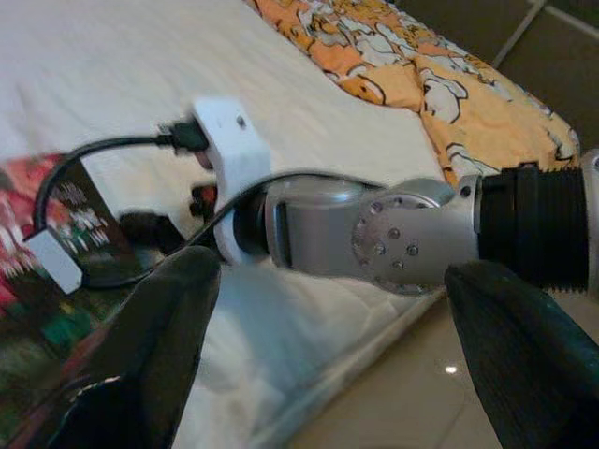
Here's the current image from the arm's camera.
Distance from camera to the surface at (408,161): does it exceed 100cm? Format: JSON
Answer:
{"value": false}
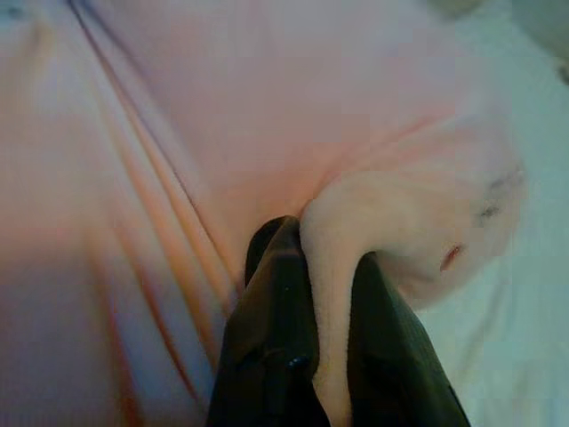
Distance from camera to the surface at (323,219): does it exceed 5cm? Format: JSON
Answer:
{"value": true}
